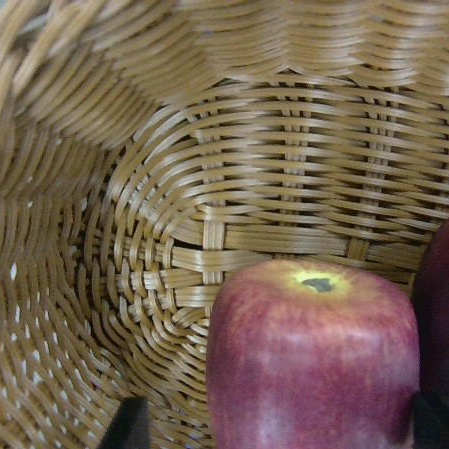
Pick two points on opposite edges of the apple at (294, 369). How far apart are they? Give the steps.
Physical size ≈ 6.6 cm
Edges: (206, 369), (418, 369)
Apparent size = 418 − 206 = 212 px
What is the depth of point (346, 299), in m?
0.143
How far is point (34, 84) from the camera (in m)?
0.117
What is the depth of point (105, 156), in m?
0.176
